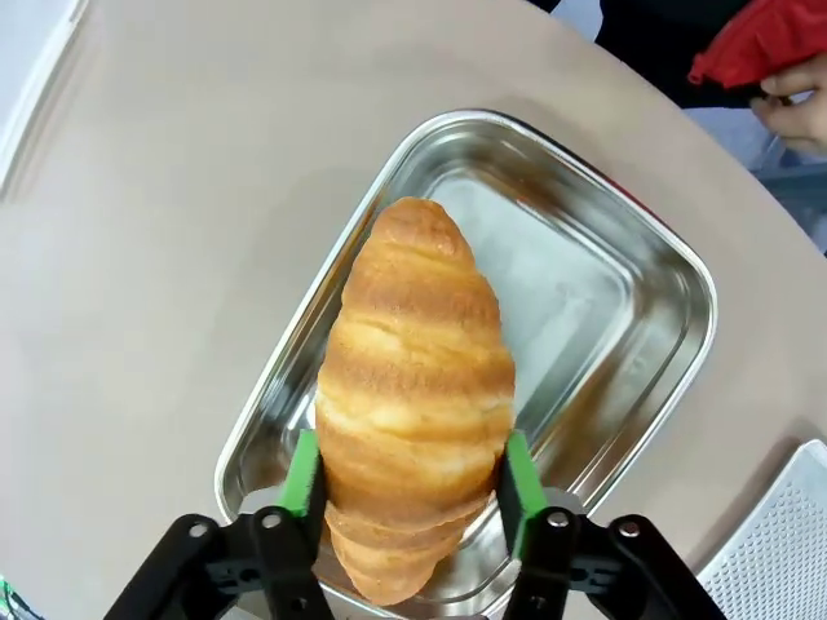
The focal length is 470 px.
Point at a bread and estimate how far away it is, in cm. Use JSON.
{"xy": [415, 397], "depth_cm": 11.6}
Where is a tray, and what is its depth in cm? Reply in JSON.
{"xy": [607, 297], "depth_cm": 19.1}
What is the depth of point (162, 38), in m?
0.184
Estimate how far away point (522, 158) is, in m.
0.152
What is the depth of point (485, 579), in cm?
18.6
